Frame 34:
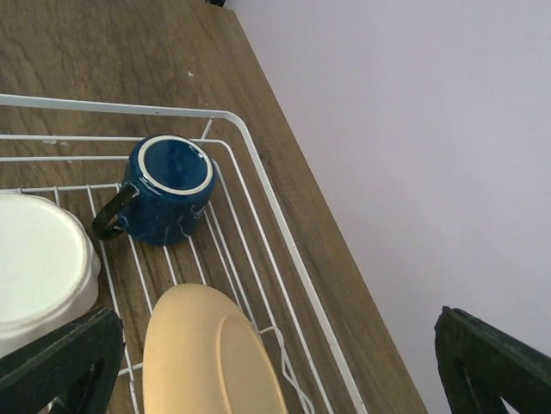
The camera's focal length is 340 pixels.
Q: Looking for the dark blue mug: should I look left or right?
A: left
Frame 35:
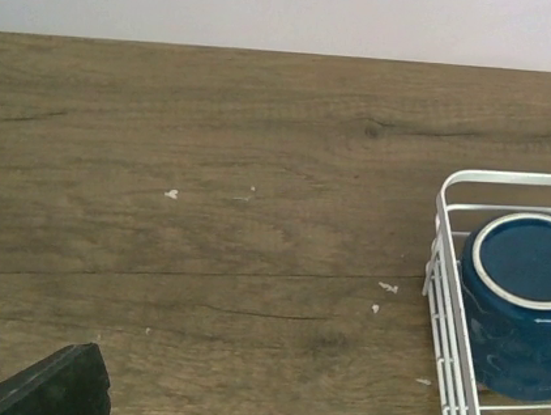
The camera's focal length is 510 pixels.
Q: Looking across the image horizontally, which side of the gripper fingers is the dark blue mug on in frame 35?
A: right
